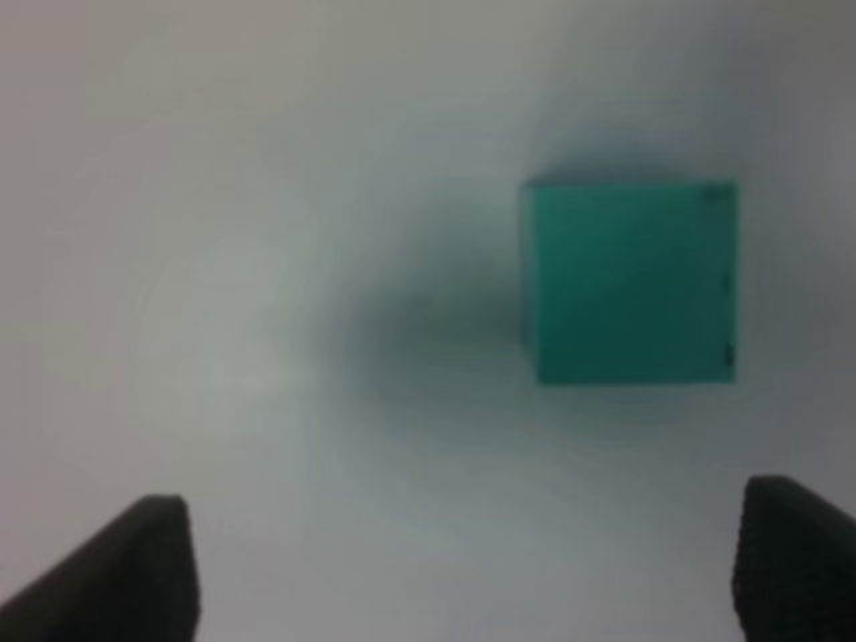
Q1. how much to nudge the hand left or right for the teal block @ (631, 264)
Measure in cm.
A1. Maybe 3.8 cm to the right.

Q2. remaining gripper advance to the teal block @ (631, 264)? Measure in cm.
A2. 5.1 cm ahead.

